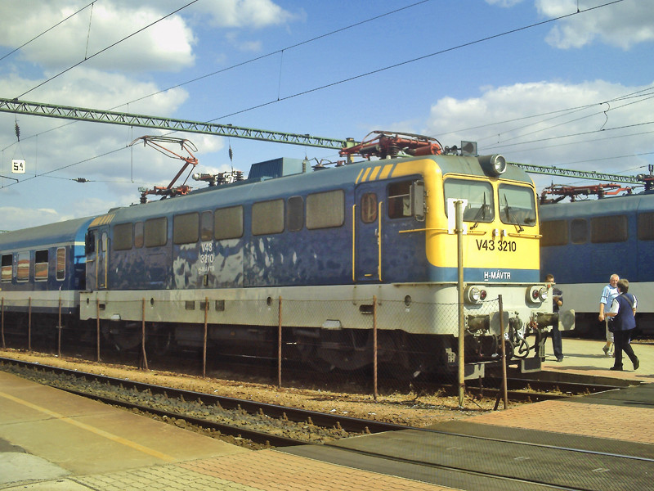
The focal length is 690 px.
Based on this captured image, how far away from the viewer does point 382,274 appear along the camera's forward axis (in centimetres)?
1192

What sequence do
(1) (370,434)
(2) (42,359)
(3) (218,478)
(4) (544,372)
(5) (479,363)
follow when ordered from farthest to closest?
(2) (42,359) → (4) (544,372) → (5) (479,363) → (1) (370,434) → (3) (218,478)

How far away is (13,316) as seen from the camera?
26656 millimetres

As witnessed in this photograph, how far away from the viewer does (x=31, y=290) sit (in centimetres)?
2402

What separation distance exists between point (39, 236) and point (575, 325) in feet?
59.2

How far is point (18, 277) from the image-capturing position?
82.1ft

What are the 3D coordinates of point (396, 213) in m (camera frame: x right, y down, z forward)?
(1.18, -0.54, 11.85)

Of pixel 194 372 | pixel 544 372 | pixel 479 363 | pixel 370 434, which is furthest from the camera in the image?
pixel 194 372

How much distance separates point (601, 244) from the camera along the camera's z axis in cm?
2038

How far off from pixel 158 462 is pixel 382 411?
410 cm

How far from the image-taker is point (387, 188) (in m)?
12.0

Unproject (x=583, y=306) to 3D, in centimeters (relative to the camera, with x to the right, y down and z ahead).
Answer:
(761, 181, 2059)

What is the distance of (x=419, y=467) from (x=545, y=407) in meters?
3.93

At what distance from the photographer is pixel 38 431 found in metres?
8.80

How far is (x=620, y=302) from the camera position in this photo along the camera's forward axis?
13.4 m

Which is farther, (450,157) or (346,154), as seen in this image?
(346,154)

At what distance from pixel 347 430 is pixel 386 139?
19.7 ft

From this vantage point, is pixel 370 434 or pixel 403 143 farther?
pixel 403 143

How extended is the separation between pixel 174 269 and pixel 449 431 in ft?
33.8

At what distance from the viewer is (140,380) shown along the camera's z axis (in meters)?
15.1

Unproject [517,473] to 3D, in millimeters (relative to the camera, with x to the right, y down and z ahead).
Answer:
(1762, 2101, 6402)

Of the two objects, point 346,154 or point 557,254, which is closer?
point 346,154

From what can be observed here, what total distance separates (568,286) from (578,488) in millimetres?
16158
